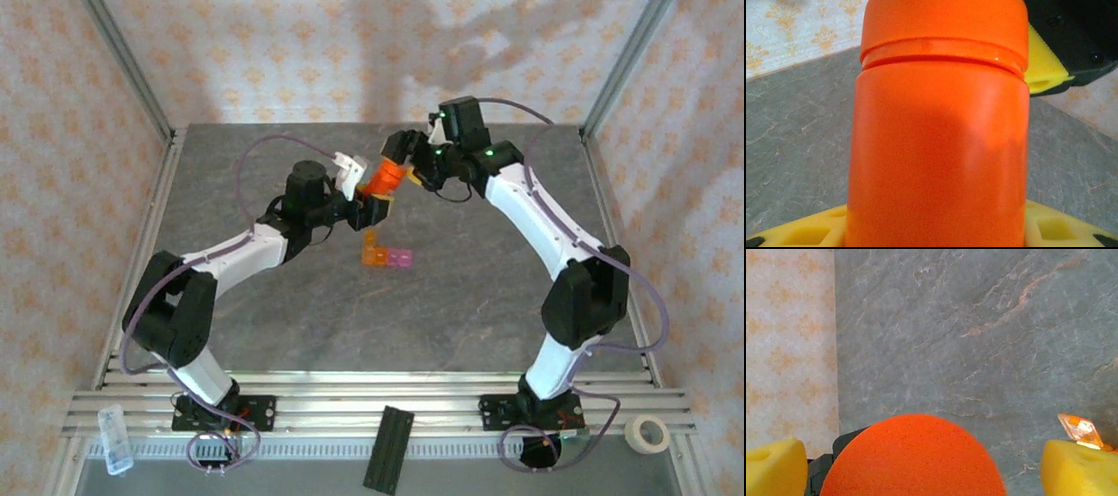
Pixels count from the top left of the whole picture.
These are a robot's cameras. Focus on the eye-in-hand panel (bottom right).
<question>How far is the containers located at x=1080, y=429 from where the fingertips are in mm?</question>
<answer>215 mm</answer>
